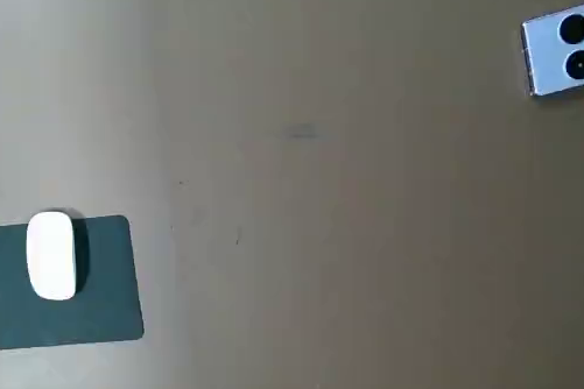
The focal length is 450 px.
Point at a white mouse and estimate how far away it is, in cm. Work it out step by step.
Location: (49, 248)
Endpoints: (48, 211), (53, 299)
Span in the image = √((53 - 48)² + (299 - 211)²) = 88 px
True span ≈ 11.1 cm
Depth = focal length · true span / span in the image = 450 · 11.1 / 88 = 56.8 cm
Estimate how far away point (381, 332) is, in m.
0.581
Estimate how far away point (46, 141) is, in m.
0.562
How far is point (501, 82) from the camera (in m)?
0.535
